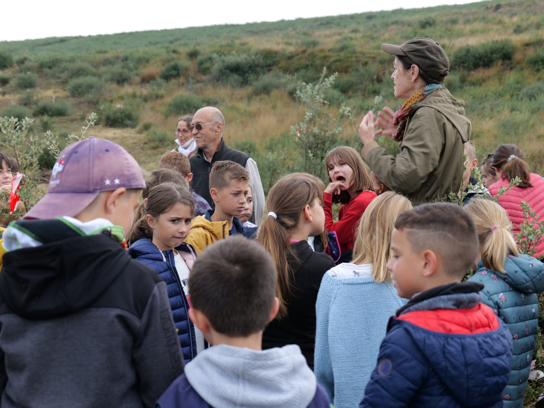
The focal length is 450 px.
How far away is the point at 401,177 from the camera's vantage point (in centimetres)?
306

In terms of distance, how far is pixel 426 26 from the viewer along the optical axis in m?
30.5

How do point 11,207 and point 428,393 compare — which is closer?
point 428,393

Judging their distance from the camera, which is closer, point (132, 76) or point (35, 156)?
point (35, 156)

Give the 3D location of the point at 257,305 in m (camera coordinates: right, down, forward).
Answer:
(-0.05, 0.35, 1.58)

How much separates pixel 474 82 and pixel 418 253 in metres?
18.5

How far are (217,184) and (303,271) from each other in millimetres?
1599

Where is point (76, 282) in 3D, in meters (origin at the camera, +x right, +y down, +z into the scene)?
(-0.64, 0.26, 1.47)

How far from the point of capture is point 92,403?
1530mm

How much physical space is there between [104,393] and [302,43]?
30473 millimetres

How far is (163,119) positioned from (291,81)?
267 inches

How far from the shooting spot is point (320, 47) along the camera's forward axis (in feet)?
89.0

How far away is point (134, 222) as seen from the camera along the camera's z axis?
146 inches

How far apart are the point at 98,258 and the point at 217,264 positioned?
40cm

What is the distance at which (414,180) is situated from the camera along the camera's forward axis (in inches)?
121

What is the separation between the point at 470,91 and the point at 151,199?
16365 mm

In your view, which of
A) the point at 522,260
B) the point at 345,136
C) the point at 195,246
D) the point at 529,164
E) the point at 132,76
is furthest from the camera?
the point at 132,76

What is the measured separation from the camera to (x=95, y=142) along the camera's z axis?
167 centimetres

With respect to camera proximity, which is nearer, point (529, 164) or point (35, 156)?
point (35, 156)

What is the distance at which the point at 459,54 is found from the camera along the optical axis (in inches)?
783

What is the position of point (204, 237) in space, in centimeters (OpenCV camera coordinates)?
(-55, 28, 367)

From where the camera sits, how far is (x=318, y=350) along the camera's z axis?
2.53 metres

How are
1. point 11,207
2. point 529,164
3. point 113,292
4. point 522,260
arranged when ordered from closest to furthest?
point 113,292
point 11,207
point 522,260
point 529,164
